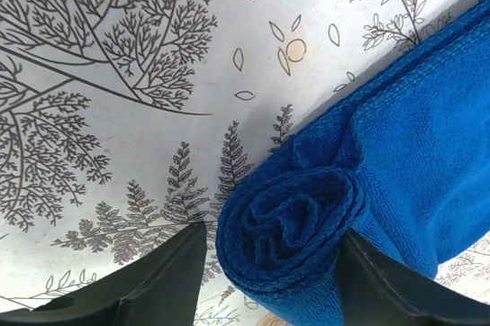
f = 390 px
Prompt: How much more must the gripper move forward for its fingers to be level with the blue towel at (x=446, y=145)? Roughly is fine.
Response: Estimated 3 centimeters.

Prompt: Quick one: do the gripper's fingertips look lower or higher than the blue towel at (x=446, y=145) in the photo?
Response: In the photo, the gripper's fingertips appear lower than the blue towel at (x=446, y=145).

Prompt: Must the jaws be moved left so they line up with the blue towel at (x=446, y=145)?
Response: nope

